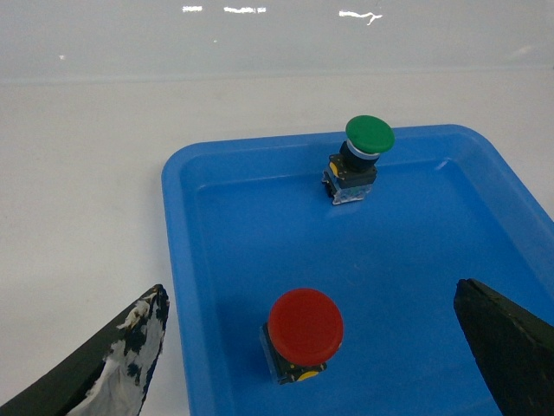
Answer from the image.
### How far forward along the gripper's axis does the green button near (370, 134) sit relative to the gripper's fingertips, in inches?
I'd say 7.4 in.

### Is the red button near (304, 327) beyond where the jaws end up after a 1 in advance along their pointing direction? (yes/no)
yes

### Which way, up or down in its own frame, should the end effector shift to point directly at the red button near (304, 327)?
The gripper should go down.

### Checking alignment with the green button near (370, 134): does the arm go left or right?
Looks like right.

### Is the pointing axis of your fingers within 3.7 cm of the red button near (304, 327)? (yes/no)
no

